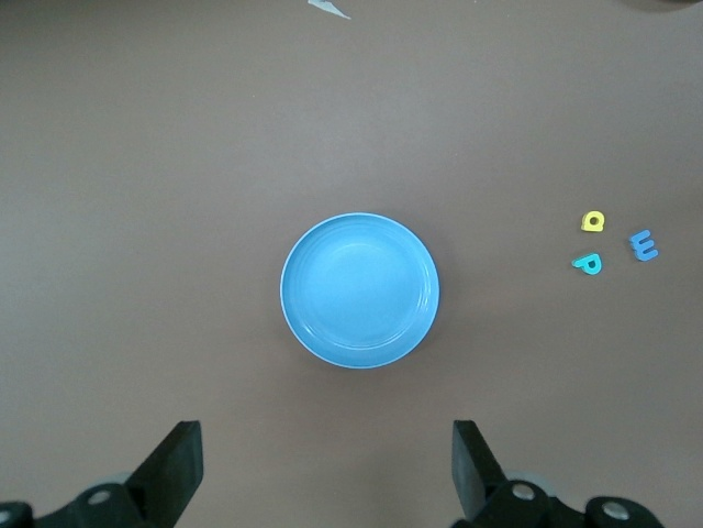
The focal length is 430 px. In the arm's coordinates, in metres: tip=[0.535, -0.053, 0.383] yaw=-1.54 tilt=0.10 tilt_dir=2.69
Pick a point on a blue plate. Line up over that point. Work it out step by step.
Blue plate: at (360, 290)
Where the gripper would land: (361, 263)
Offset right in the picture: about -0.001 m
Offset up in the picture: about -0.036 m
Picture right, in the arm's axes = (cos(yaw), sin(yaw)) = (cos(-1.54), sin(-1.54)) = (0.031, -1.000)
Picture up, in the arm's axes = (-sin(yaw), cos(yaw)) = (1.000, 0.031)
Move = offset right * picture right + offset up * picture up = -0.001 * (0.031, -1.000) + (-0.036) * (1.000, 0.031) = (-0.036, 0.000) m
Target = tip + move = (0.535, -0.053) + (-0.036, 0.000) = (0.499, -0.053) m
Length of the move = sqrt((-0.036)^2 + 0.000^2) = 0.036 m
Lined up before the move (within 0.02 m)? 0.036 >= 0.02, so no
